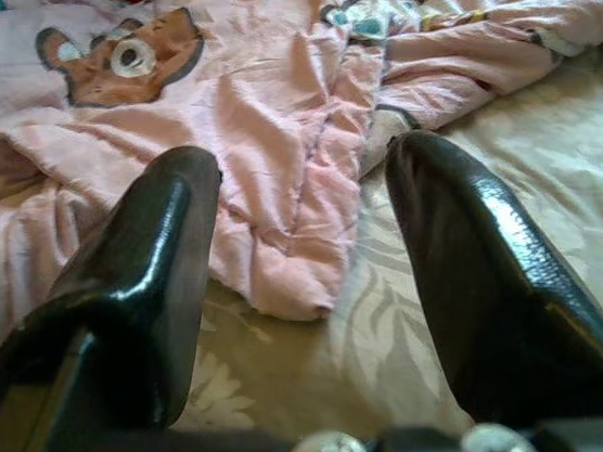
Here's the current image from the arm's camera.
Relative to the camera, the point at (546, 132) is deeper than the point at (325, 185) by 9.0cm.
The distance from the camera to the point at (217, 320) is 31.1cm.
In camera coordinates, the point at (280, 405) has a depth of 29.1cm.
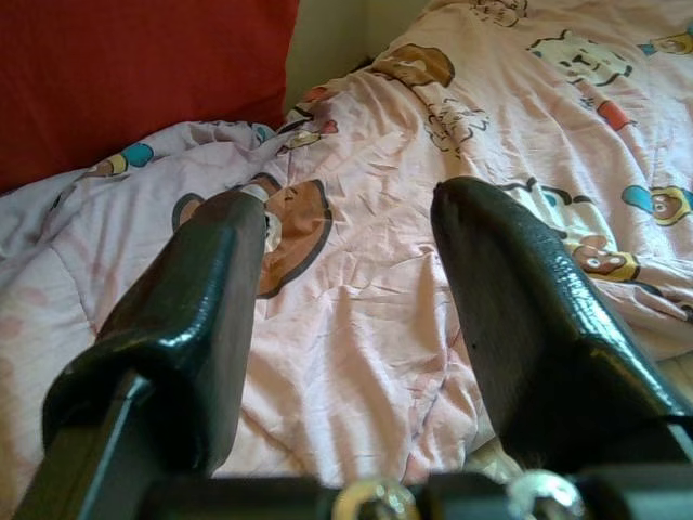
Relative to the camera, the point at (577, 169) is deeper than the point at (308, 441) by 26.6cm.
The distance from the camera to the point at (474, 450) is 36.1cm.
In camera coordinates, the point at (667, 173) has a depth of 59.2cm.
